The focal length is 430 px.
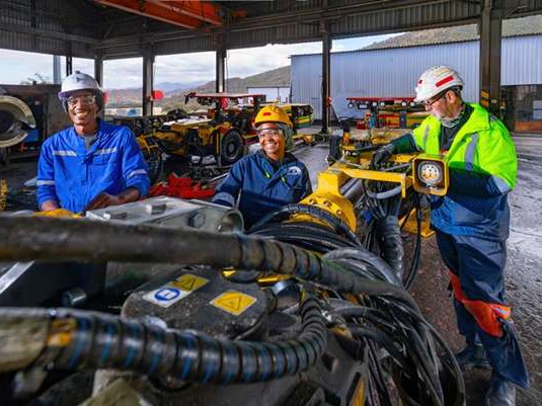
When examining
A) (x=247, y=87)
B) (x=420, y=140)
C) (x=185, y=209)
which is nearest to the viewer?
(x=185, y=209)

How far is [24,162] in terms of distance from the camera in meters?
9.64

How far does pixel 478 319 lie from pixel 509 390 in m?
0.34

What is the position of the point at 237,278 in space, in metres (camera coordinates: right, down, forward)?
(-0.07, 0.15, 0.85)

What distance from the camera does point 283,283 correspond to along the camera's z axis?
0.86m

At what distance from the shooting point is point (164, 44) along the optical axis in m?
18.0

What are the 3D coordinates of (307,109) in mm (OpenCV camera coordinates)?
(1141, -2928, 13630)

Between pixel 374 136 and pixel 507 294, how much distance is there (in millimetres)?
3155

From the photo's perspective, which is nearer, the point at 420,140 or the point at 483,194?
the point at 483,194

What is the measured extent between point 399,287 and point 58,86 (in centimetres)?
1082

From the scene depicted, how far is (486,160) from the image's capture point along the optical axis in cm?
215

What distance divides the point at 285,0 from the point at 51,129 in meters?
9.34

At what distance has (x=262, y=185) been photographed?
2.51 metres

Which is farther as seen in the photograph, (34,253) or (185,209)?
(185,209)

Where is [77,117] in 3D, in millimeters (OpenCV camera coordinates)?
(-1026, -451, 2266)

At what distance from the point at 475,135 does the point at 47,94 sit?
9.78m

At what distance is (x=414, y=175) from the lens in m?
1.97

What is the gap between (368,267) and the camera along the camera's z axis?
1.14 m

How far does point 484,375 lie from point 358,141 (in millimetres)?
4132

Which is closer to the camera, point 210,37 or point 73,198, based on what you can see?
point 73,198

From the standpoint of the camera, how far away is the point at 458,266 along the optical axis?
7.87ft

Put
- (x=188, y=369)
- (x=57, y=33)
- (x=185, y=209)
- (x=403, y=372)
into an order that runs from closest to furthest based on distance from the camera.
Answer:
(x=188, y=369) < (x=185, y=209) < (x=403, y=372) < (x=57, y=33)

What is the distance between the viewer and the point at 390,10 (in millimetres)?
13481
